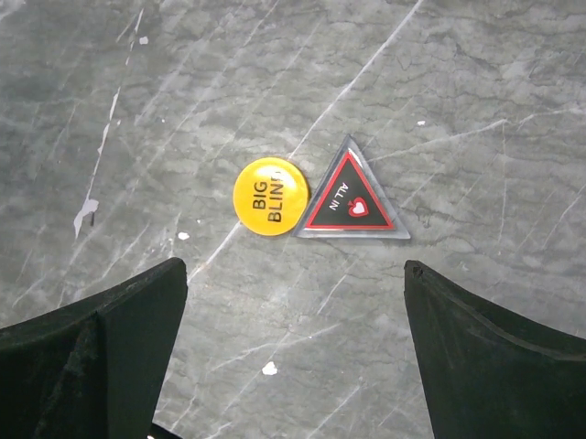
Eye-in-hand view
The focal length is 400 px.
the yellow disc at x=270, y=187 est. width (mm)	48
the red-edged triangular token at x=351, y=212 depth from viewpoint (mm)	237
